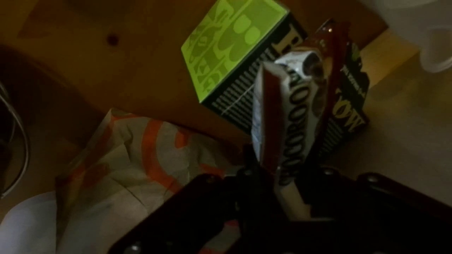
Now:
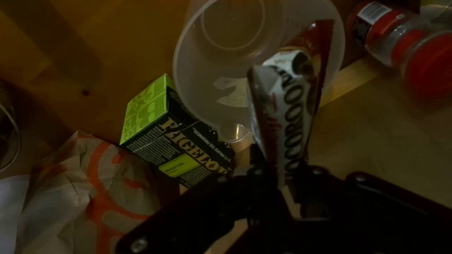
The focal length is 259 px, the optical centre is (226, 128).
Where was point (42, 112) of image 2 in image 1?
[50, 88]
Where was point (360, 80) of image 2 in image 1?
out of view
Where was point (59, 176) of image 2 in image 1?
[102, 182]
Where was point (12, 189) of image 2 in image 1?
[35, 216]
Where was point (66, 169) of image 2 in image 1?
[110, 169]
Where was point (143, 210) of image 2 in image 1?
hidden
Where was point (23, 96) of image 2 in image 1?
[14, 64]
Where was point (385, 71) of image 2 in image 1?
out of view
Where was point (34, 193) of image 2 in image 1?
[67, 217]
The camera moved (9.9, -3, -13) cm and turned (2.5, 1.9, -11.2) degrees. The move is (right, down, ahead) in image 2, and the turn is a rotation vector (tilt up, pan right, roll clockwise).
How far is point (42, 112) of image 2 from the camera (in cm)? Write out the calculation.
In image 1: (50, 88)
Lens distortion: small
Without the rotation = (50, 88) rotated by (-2.5, -1.9, 11.2) degrees = (49, 64)
Parallax in y = 64 − 112 = -48 px
Pixels from centre = 64 − 128 = -64 px
Depth = (focal length × move down − pixels from centre × move ahead) ÷ parallax = (259 × (-3) − (-64) × (-13)) ÷ (-48) = (-777 − 832) ÷ (-48) = -1609 ÷ (-48) = 33.5 cm
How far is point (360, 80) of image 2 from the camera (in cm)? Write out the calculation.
In image 1: out of view, so can't triangulate
Depth by eye ≈ 35.8 cm
